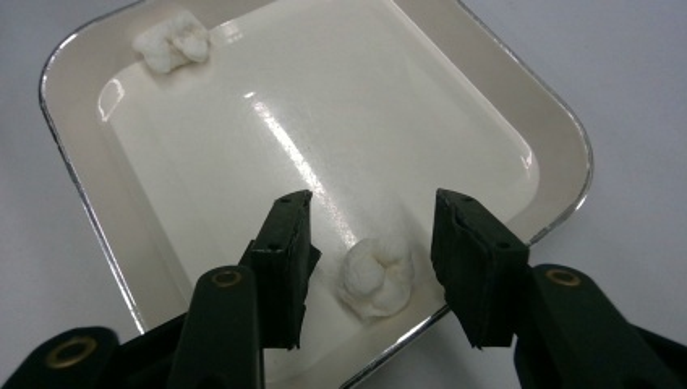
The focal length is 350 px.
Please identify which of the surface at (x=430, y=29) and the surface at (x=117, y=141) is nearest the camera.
surface at (x=117, y=141)
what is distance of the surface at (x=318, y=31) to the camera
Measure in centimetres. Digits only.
15.3
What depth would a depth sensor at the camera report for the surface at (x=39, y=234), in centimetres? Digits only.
11.7
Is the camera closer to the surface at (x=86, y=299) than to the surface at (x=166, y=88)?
Yes
